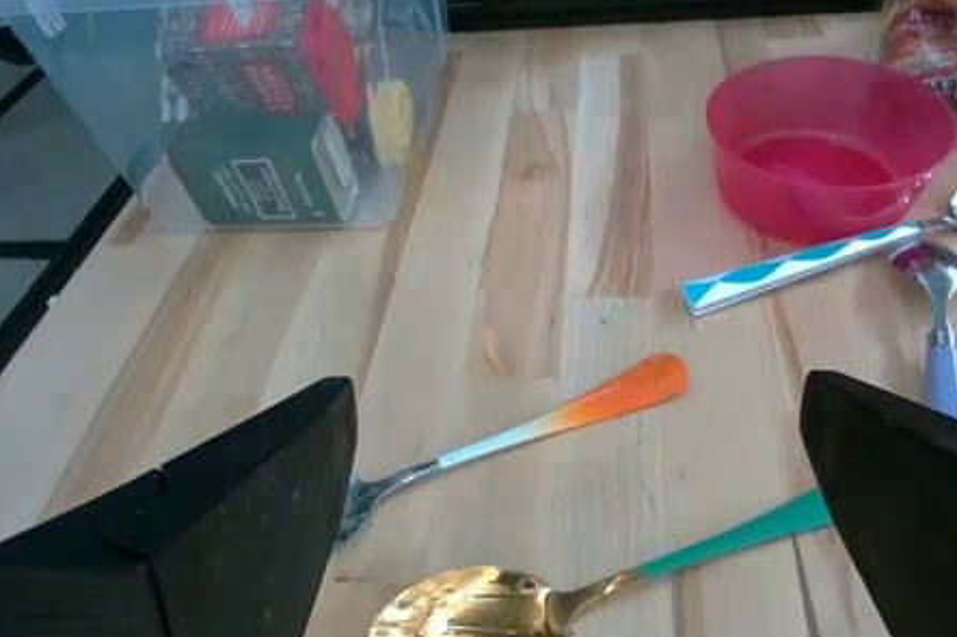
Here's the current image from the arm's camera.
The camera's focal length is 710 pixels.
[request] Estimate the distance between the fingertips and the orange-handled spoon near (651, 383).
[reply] Close to 7.7in.
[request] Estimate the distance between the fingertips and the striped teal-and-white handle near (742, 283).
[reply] Close to 9.1in.
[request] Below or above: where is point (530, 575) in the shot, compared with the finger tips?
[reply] Point (530, 575) appears below the finger tips in the shot.
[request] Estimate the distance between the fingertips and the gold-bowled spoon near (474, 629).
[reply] Close to 5.6in.
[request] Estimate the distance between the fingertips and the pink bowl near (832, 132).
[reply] Close to 13.9in.
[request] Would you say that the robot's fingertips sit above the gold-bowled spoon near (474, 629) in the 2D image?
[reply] Yes.
